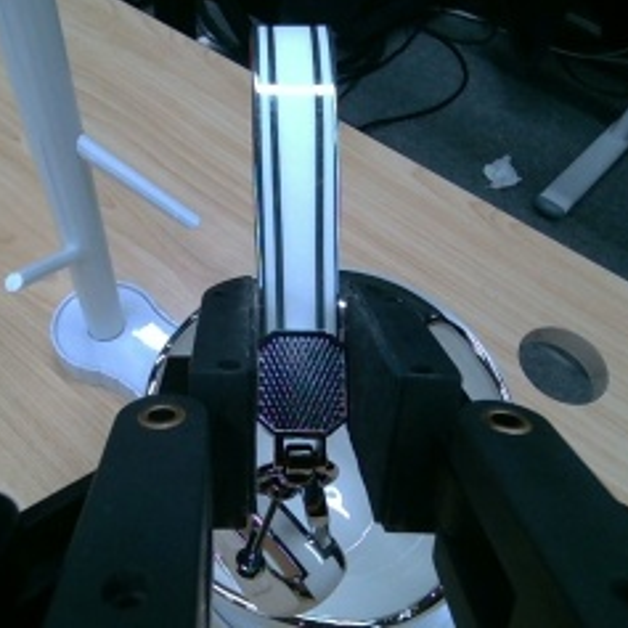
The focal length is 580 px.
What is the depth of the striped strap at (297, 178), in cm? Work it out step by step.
Physical size ≈ 1.5 cm
Edge pixels: (255, 178), (337, 178)
Apparent size = 337 − 255 = 82 px
Depth = focal length × physical size ÷ apparent size = 580 × 1.5 ÷ 82 = 10.6 cm
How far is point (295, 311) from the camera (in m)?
0.10
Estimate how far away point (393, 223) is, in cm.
37.8
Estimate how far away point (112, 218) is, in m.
0.37
